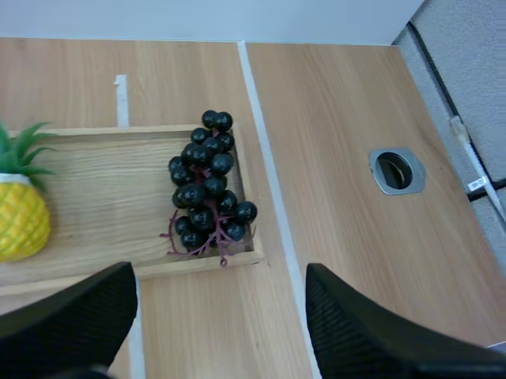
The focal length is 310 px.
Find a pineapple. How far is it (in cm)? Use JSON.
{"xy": [25, 228], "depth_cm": 24.3}
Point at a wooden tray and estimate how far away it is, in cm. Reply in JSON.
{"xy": [109, 193], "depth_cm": 31.5}
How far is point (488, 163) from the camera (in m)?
0.400
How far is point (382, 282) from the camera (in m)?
0.349
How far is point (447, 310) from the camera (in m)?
0.353
